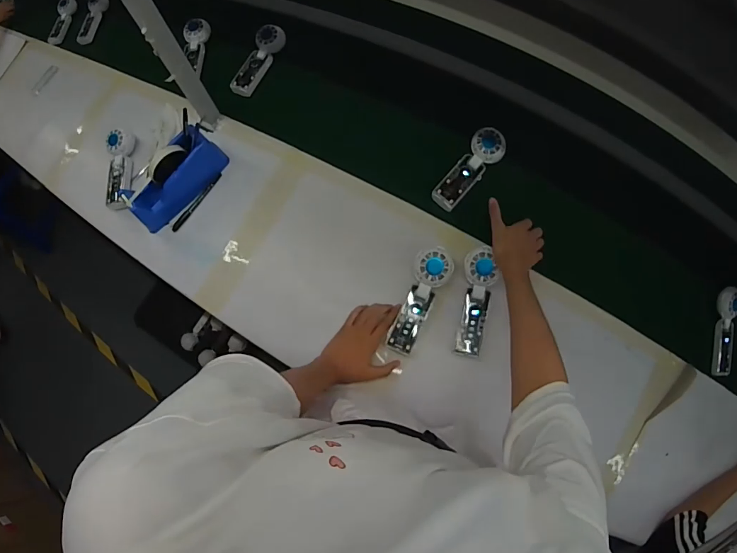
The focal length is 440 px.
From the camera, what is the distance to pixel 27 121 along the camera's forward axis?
0.812 metres

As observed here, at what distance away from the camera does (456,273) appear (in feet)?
2.304

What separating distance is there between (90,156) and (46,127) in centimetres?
20.8

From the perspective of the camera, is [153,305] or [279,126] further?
[153,305]

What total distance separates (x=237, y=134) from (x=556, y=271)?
649 mm

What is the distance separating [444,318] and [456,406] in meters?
0.142

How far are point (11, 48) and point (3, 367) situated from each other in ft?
4.498

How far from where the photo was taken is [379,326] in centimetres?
68.1

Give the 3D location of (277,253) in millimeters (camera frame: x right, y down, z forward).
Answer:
(-158, -40, 748)

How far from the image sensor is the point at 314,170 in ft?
2.532

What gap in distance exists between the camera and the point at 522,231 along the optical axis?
2.157 feet

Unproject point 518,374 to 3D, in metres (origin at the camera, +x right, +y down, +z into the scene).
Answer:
(0.180, 0.117, 0.488)

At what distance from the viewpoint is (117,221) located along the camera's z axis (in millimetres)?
752

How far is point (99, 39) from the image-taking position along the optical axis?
0.854 meters

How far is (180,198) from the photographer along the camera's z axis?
72.3cm

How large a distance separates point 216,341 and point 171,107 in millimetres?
806

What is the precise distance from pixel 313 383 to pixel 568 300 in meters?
0.441

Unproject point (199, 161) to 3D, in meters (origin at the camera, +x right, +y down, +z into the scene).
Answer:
(-0.291, -0.198, 0.697)

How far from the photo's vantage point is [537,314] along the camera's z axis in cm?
53.0
